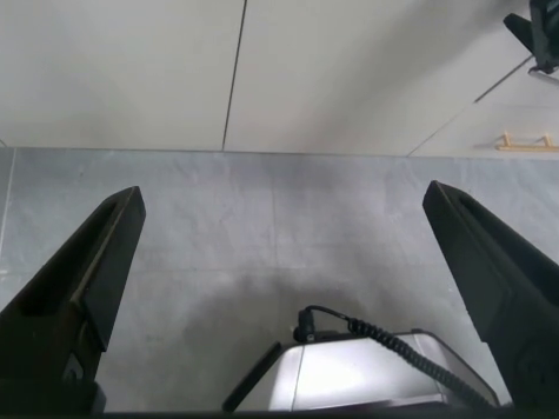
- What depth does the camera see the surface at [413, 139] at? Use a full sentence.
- The surface at [413, 139] sits 77.0cm from the camera.
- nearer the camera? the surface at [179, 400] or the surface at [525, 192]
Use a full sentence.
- Between the surface at [179, 400] and the surface at [525, 192], the one closer to the camera is the surface at [179, 400].
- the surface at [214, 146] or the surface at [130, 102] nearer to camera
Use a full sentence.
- Comparing how far the surface at [214, 146] and the surface at [130, 102] are from the camera, the nearer is the surface at [130, 102].
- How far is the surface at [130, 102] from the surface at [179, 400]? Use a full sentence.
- distance from the surface at [130, 102] to the surface at [179, 400] is roughly 52.3cm
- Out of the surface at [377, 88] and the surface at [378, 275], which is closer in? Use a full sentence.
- From the camera's viewpoint, the closer of the surface at [377, 88] and the surface at [378, 275] is the surface at [377, 88].
